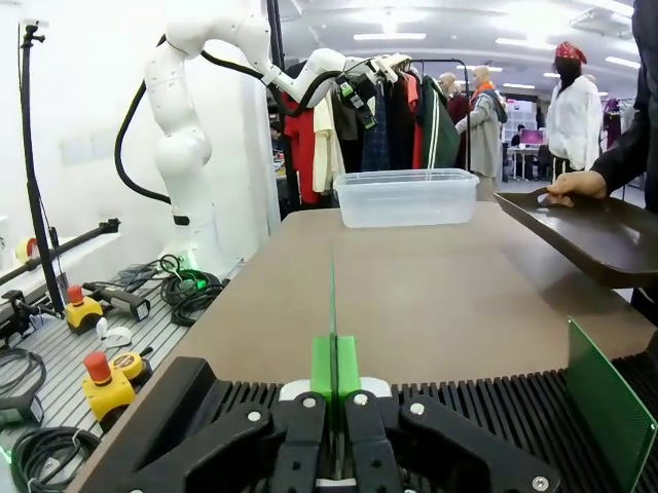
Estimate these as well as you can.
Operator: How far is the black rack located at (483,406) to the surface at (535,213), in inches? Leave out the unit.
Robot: 17
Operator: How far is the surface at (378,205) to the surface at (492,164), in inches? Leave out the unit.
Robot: 107
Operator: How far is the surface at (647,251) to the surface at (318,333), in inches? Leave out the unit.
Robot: 18
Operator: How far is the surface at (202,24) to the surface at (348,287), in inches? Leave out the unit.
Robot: 29
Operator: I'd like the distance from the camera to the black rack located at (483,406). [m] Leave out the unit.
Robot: 0.25
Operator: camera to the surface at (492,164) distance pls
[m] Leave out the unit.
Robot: 3.03
